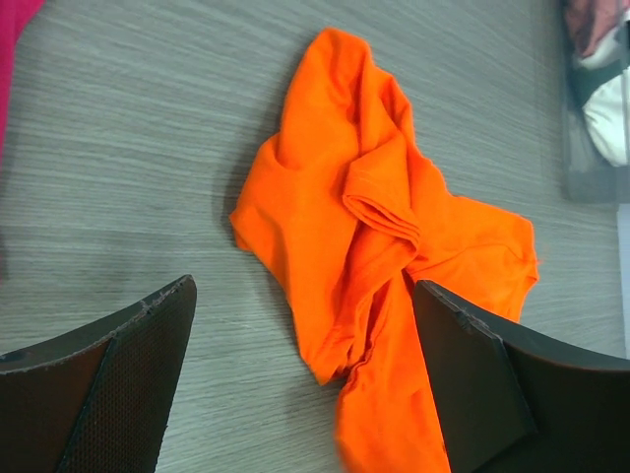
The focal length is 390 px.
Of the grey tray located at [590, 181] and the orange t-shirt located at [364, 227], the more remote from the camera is the grey tray.
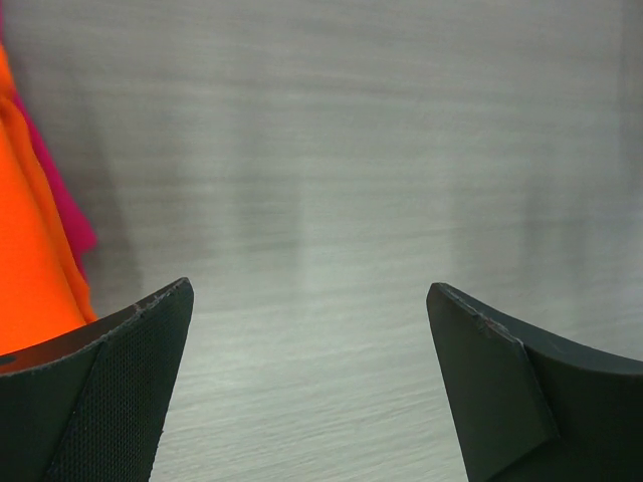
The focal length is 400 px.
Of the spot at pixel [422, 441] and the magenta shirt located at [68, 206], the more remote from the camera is the spot at pixel [422, 441].
